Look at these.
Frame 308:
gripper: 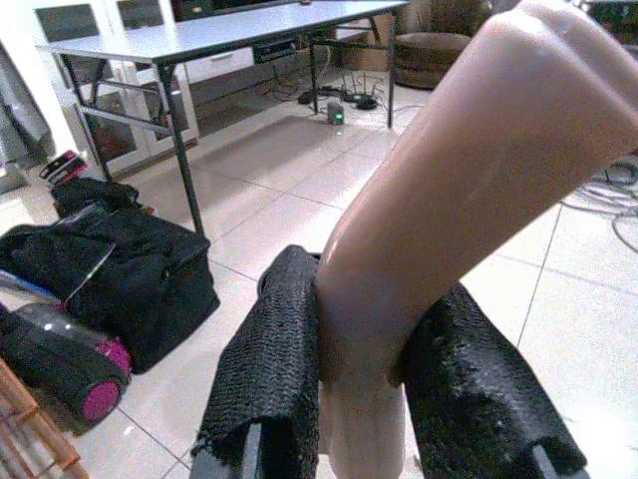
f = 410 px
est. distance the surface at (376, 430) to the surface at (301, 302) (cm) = 4.2
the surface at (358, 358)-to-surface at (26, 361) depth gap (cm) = 71.9
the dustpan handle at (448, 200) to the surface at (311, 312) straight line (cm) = 3.0
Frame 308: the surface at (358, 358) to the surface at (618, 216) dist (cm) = 176.7
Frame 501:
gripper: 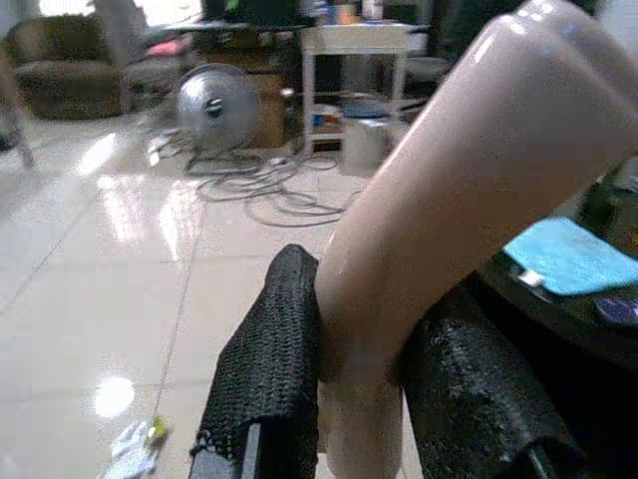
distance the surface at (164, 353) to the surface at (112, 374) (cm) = 12.2
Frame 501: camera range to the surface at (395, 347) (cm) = 7.3
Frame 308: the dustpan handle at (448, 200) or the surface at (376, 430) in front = dustpan handle at (448, 200)
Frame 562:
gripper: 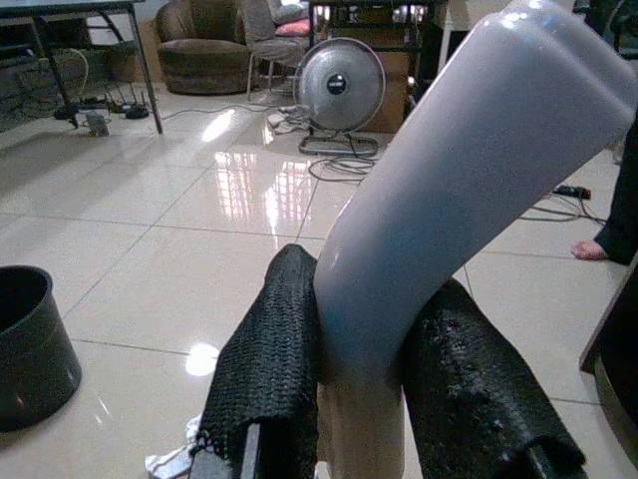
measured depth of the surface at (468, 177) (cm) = 6.2
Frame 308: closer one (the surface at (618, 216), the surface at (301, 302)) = surface at (301, 302)
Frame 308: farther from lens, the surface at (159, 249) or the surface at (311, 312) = surface at (159, 249)
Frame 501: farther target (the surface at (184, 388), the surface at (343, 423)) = surface at (184, 388)
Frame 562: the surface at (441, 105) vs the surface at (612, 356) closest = surface at (441, 105)
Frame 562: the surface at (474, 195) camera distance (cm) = 6.3
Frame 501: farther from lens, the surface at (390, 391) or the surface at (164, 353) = surface at (164, 353)
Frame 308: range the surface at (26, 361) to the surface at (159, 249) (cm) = 33.7
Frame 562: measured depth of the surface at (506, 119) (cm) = 6.1
